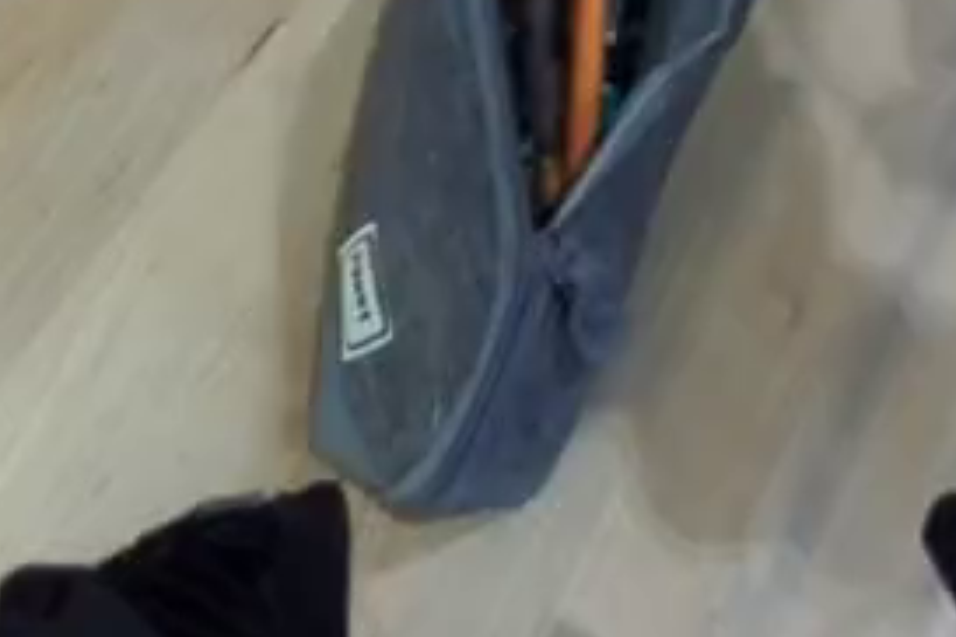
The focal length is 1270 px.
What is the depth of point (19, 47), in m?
0.428
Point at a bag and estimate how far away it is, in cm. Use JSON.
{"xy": [470, 327], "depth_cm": 33.8}
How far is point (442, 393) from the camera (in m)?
0.348
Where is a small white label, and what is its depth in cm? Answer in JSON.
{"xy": [369, 334], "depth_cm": 37.3}
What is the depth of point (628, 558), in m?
0.410
